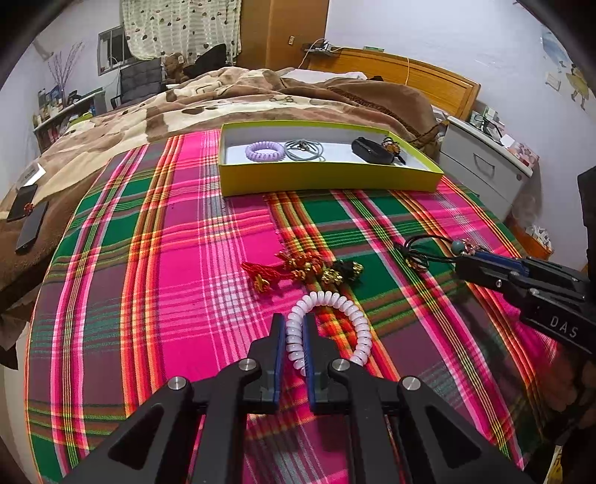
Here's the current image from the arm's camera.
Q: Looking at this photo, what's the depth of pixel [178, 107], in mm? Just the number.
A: 677
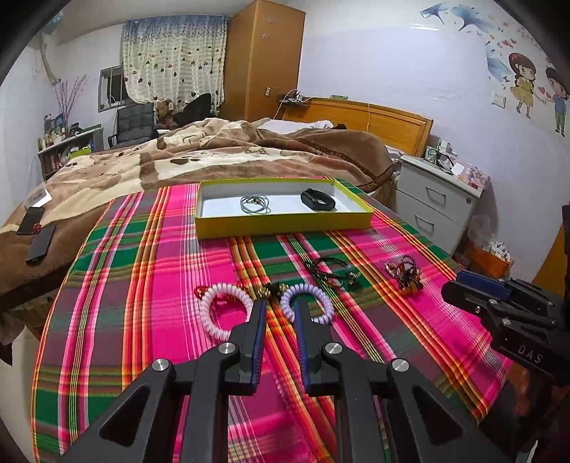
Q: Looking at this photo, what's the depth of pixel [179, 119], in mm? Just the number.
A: 1869
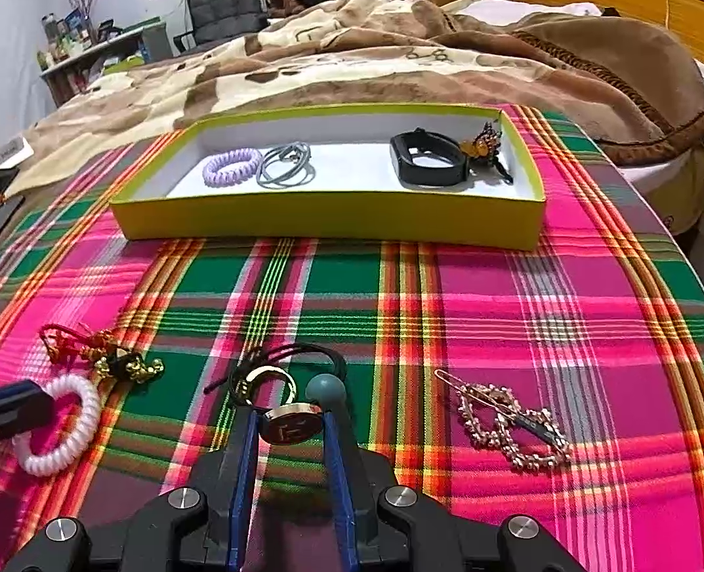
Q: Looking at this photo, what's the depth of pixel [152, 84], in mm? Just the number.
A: 909
